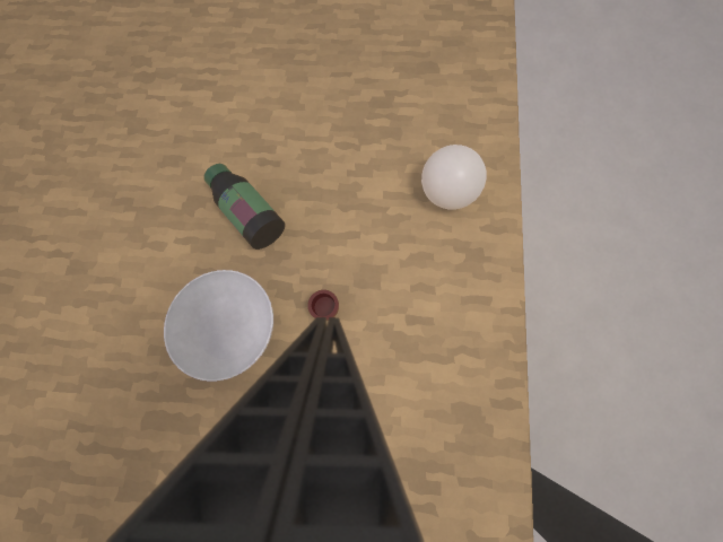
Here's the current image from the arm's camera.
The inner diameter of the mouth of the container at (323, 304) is 0.024 m.
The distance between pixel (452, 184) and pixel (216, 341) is 0.290 m.
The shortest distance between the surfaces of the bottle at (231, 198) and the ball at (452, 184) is 0.155 m.
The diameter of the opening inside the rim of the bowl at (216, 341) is 0.107 m.
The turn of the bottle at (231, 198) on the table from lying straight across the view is 49°.
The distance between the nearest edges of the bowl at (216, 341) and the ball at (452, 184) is 0.197 m.
